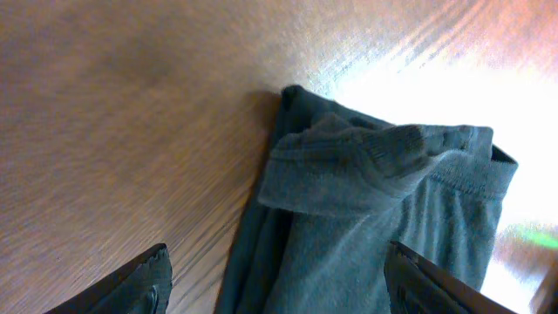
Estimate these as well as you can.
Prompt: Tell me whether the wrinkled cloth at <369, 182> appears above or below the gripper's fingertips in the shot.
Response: above

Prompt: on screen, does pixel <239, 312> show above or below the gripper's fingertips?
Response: below

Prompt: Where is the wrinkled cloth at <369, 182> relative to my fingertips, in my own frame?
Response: 40 mm right, then 8 mm up, then 36 mm forward

